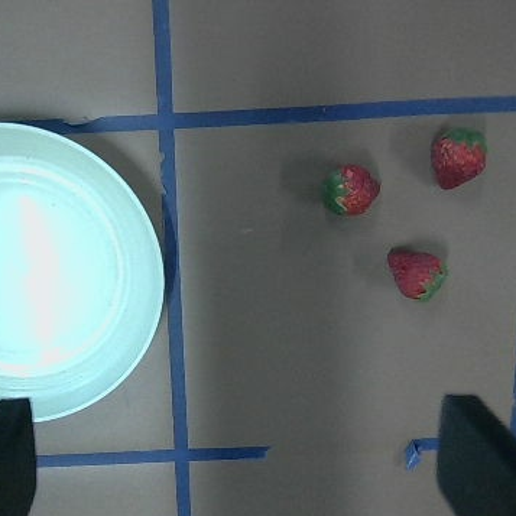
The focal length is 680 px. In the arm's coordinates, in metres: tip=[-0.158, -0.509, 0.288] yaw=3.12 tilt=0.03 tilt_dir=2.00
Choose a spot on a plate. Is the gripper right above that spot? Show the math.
Plate: at (6, 258)
Spot straight below the gripper: (208, 210)
Offset right in the picture ≈ -0.131 m
Offset up in the picture ≈ -0.028 m
Picture right, in the arm's axes = (cos(yaw), sin(yaw)) = (cos(3.12), sin(3.12)) = (-1.000, 0.022)
Picture up, in the arm's axes = (-sin(yaw), cos(yaw)) = (-0.022, -1.000)
Move = offset right · picture right + offset up · picture up = -0.131 · (-1.000, 0.022) + (-0.028) · (-0.022, -1.000) = (0.132, 0.025) m
Goal = tip + move = (-0.158, -0.509) + (0.132, 0.025) = (-0.026, -0.484) m
Length of the move = √(0.132² + 0.025²) = 0.134 m
Lined up (within 0.02 m)? 0.134 ≥ 0.02, so no
